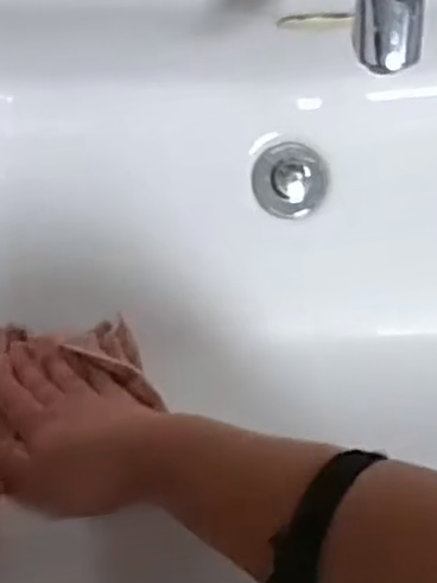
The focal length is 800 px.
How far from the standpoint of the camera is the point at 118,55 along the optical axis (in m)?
0.625

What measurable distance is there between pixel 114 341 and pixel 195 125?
0.202 m

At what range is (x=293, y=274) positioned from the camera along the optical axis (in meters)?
0.740

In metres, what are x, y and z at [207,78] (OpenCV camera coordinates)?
(-0.010, -0.180, 0.668)

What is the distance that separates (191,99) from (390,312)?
26.4cm

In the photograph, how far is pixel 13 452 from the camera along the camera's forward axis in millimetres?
510

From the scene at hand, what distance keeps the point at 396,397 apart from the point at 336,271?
126 millimetres

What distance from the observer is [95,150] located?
652 millimetres

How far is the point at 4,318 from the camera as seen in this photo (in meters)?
0.629

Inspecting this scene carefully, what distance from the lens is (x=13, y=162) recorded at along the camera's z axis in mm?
609

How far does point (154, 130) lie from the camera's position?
67.2 centimetres

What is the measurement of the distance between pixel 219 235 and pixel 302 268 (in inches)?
3.31

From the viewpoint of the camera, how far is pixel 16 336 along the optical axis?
1.998ft

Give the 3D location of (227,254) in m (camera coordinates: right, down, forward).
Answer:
(0.007, -0.034, 0.727)

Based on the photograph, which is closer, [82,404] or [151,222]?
[82,404]

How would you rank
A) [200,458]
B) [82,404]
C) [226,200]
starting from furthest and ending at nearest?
[226,200] → [82,404] → [200,458]

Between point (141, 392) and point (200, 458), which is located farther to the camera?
point (141, 392)

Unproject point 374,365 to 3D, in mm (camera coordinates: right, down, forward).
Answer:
(142, 67, 743)

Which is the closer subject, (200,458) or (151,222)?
(200,458)

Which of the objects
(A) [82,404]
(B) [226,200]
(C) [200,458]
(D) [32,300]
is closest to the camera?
(C) [200,458]

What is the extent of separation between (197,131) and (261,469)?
1.154ft

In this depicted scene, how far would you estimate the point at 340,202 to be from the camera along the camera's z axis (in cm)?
72.6

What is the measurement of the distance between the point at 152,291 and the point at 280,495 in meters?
0.326
